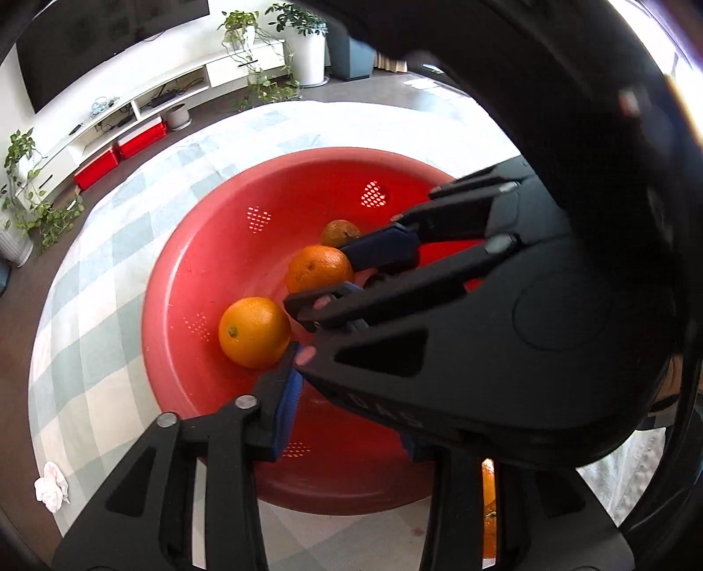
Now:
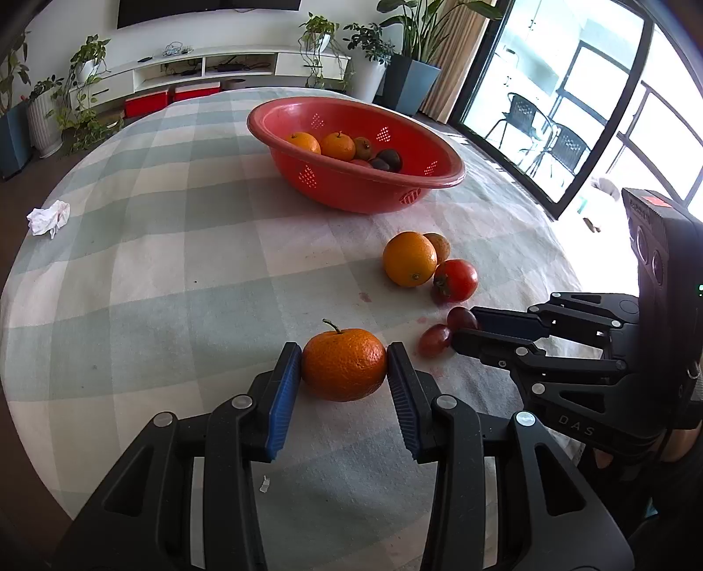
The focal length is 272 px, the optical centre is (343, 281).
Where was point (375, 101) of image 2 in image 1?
[325, 73]
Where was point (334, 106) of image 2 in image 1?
[274, 182]
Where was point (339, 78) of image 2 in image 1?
[280, 65]
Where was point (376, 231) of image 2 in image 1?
hidden
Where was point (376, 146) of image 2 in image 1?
[365, 220]
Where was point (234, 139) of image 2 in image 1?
hidden
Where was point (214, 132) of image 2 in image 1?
[135, 277]
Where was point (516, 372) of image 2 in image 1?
moved
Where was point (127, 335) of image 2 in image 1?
out of view
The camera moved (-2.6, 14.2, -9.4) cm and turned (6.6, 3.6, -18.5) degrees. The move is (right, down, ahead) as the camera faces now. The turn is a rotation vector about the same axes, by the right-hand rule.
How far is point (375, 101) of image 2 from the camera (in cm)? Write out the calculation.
Same point in image 1: (325, 73)
Lens distortion: too large to triangulate
Depth: about 208.3 cm
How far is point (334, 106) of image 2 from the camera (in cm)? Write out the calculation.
Same point in image 1: (274, 182)
Lens distortion: too large to triangulate
Depth: about 26.6 cm
